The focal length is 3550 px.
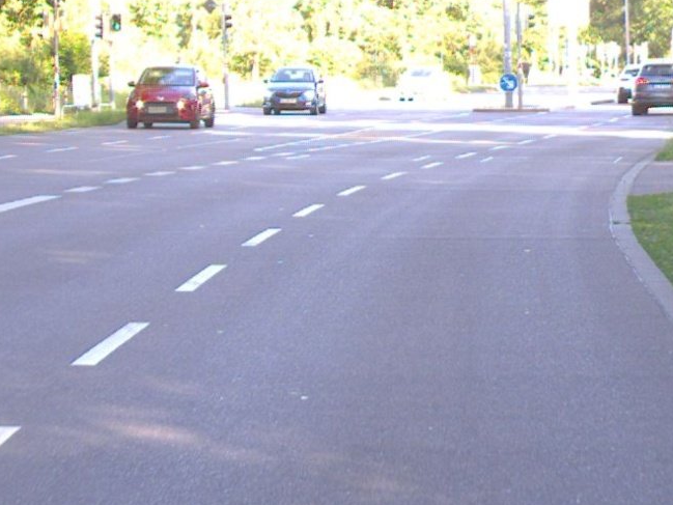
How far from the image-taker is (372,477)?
1296 cm

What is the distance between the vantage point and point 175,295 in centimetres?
2288

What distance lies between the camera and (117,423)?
14712 mm

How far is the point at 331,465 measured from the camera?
523 inches

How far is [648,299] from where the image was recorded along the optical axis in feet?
74.5
